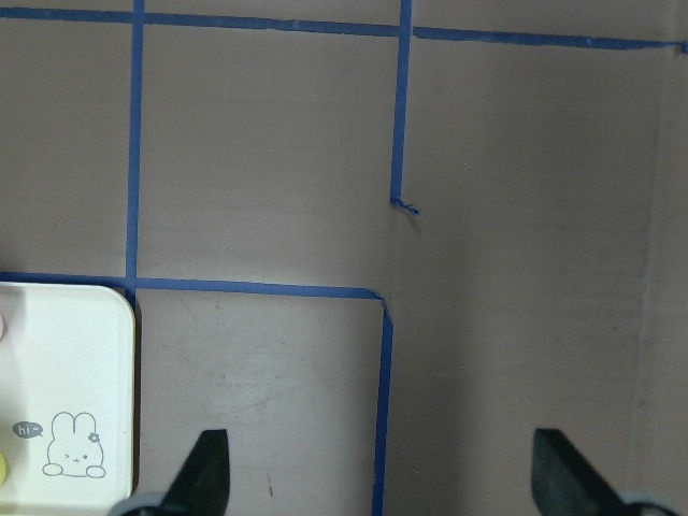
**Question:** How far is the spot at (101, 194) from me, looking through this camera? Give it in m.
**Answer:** 0.457 m

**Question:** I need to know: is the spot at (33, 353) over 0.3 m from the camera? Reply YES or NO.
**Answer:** YES

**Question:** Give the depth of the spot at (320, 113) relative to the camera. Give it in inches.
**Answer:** 17.9 in

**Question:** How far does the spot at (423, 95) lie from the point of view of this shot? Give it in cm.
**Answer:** 45.3 cm

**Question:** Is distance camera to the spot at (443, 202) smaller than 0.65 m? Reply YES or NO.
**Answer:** YES

